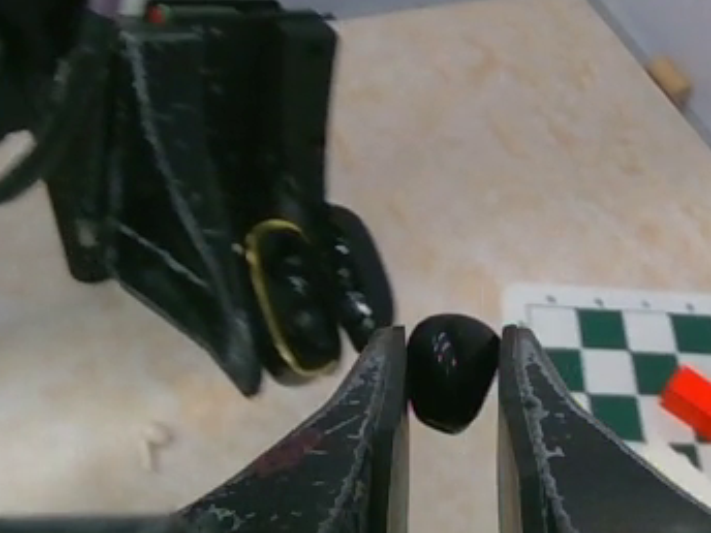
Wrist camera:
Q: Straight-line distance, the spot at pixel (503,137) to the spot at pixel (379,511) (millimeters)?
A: It comes to 722 millimeters.
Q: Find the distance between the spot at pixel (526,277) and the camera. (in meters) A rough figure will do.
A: The camera is 0.69 meters from the spot at pixel (526,277).
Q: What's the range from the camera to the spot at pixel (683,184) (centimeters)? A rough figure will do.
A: The camera is 76 centimeters from the spot at pixel (683,184).
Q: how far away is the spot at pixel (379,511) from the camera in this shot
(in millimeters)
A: Roughly 84 millimeters.
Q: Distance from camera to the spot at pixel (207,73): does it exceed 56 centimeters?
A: No
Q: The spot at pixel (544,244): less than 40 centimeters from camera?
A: No
